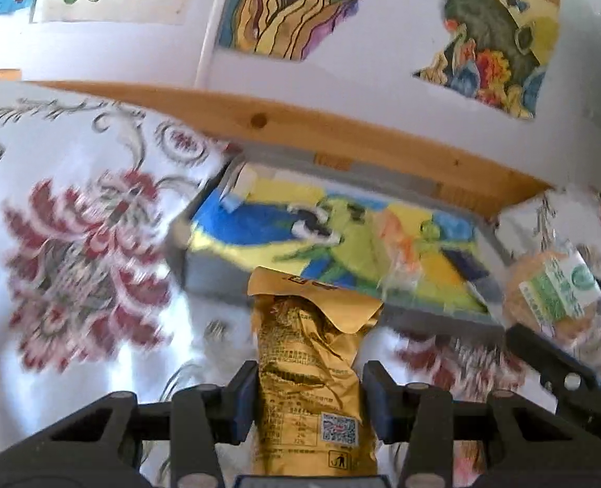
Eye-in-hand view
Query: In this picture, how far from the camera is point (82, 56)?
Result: about 18.6 in
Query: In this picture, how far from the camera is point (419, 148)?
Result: about 20.5 in
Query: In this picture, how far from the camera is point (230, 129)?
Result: about 19.1 in
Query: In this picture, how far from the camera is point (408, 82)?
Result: about 21.4 in
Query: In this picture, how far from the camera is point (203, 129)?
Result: about 18.9 in
